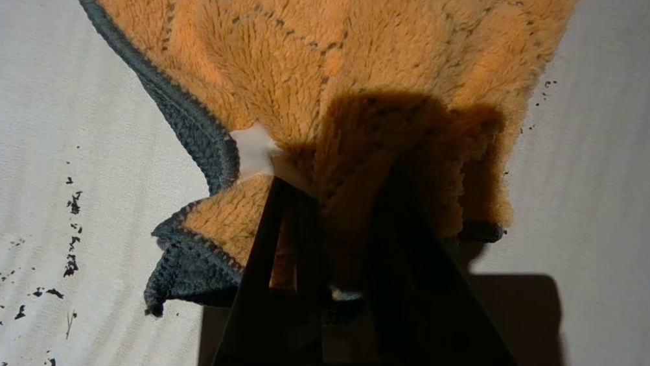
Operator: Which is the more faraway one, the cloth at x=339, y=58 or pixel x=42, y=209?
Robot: pixel x=42, y=209
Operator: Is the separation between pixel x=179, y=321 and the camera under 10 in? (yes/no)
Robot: yes
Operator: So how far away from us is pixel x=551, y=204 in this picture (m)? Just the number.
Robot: 0.143
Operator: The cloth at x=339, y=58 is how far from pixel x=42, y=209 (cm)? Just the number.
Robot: 11.8
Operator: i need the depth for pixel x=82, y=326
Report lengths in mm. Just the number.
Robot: 144
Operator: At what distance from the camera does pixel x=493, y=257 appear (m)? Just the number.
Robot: 0.145
